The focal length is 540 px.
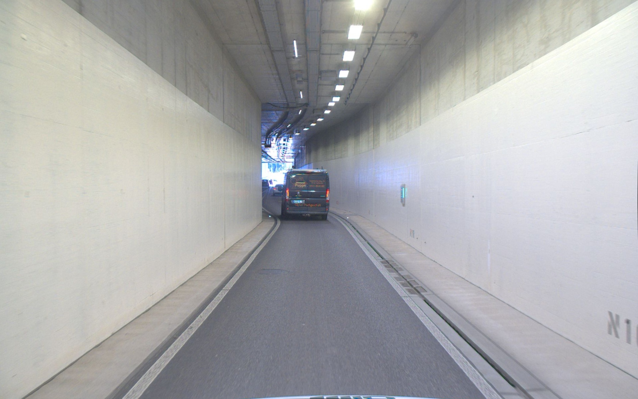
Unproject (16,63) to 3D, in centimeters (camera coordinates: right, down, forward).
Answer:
(-220, -91, 385)

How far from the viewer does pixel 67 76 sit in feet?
15.4

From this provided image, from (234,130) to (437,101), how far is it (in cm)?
580

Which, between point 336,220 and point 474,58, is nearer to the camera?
point 474,58

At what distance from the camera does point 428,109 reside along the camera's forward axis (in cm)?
1254

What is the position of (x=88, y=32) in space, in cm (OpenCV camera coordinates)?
(-224, -149, 509)

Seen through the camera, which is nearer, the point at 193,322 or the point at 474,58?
the point at 193,322

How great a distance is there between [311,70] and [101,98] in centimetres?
1055

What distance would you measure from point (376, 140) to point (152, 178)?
52.6ft

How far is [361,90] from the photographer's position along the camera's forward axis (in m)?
19.9

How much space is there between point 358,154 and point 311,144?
55.7ft

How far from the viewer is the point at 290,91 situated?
18.9m

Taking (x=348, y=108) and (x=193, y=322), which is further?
(x=348, y=108)

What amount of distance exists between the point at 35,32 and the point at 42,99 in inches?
19.0

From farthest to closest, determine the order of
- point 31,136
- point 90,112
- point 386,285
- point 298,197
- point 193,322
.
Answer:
1. point 298,197
2. point 386,285
3. point 193,322
4. point 90,112
5. point 31,136

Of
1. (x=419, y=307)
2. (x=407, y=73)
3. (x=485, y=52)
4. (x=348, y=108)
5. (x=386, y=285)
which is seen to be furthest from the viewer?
(x=348, y=108)

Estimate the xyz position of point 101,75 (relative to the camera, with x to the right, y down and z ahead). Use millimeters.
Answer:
(-2237, -1153, 5387)

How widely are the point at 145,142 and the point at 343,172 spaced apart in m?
26.1

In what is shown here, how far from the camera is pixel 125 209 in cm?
608

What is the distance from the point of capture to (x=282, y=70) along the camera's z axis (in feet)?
50.6

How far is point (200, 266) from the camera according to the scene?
10.1m

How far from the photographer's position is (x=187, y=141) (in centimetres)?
915

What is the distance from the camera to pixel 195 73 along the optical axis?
9.85m
